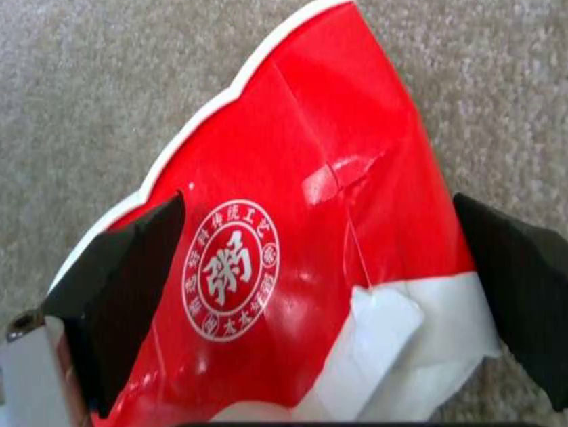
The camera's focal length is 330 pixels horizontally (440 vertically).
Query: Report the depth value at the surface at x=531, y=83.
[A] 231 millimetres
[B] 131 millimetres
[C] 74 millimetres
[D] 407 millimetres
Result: [B] 131 millimetres
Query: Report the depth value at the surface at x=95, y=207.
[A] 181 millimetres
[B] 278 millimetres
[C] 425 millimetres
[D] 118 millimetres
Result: [A] 181 millimetres
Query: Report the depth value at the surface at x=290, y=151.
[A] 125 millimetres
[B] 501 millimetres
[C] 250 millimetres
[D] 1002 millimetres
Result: [A] 125 millimetres
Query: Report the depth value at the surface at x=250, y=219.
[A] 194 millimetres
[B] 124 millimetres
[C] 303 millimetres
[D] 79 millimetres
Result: [B] 124 millimetres
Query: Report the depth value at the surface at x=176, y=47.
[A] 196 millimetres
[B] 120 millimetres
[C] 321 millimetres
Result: [A] 196 millimetres
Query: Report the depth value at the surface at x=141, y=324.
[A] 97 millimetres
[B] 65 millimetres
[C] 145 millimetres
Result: [A] 97 millimetres
